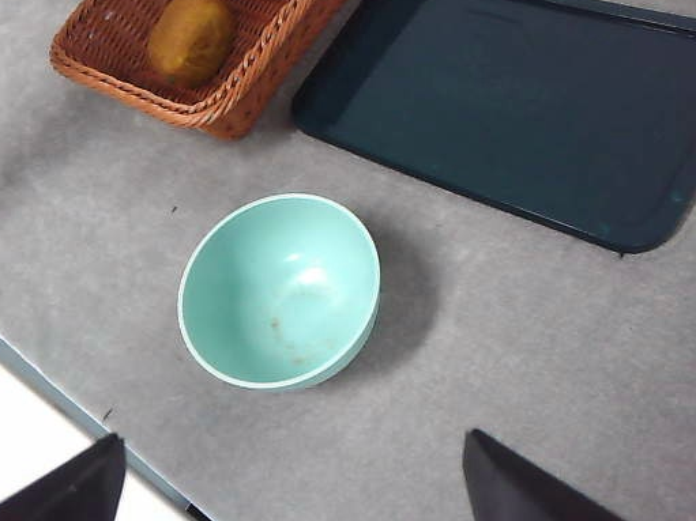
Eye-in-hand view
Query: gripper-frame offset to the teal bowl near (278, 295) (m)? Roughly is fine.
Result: Move 0.01 m left, 0.07 m down and 0.27 m forward.
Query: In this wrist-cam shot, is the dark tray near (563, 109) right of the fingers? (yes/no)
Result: yes
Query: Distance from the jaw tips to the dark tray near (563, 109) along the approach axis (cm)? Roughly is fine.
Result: The dark tray near (563, 109): 30 cm.
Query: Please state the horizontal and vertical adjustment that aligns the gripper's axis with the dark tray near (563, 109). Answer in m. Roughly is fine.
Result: In the gripper's frame, pointing the fingers straight at the dark tray near (563, 109) calls for a shift of 0.17 m right and 0.05 m up.
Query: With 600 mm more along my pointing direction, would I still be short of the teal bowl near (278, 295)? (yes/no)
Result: no
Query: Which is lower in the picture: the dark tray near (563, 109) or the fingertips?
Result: In the picture, the fingertips appear lower than the dark tray near (563, 109).
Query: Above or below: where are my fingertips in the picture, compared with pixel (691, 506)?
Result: The fingertips appear above pixel (691, 506) in the picture.
